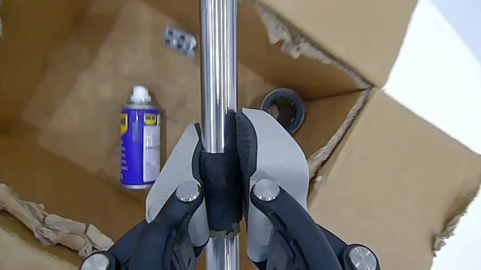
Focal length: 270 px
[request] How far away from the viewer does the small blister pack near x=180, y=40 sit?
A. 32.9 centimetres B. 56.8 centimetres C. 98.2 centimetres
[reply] A
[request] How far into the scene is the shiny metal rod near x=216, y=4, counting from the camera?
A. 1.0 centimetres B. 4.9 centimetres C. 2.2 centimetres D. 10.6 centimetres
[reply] D
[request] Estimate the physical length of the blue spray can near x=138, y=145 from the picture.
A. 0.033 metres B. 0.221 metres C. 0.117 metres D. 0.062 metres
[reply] C
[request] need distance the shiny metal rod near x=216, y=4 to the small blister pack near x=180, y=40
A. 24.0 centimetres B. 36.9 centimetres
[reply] A
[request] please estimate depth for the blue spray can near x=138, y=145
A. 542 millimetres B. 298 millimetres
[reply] B
